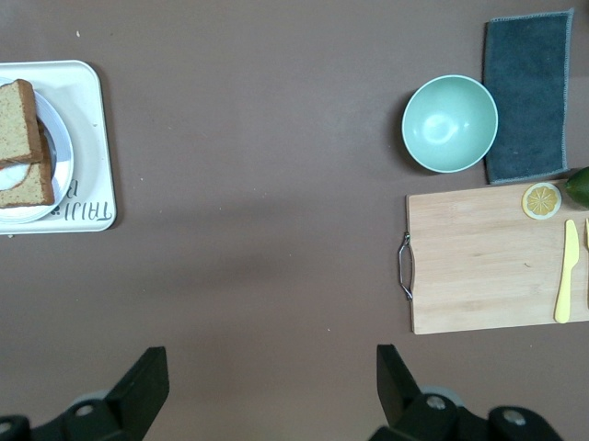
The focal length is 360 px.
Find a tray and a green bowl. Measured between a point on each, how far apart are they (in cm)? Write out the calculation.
Tray: at (68, 83), depth ~ 54.8 cm
Green bowl: at (451, 119), depth ~ 52.9 cm
Gap across the image ~ 58.9 cm
Depth gap = 54.8 - 52.9 = 1.9 cm
Straight-line distance = sqrt(gap across the image**2 + depth gap**2) = sqrt(58.9**2 + 1.9**2) = 58.9 cm
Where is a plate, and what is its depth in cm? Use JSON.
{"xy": [56, 130], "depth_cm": 55.9}
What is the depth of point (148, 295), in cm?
60.7
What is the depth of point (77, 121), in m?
0.56
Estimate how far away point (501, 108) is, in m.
0.53
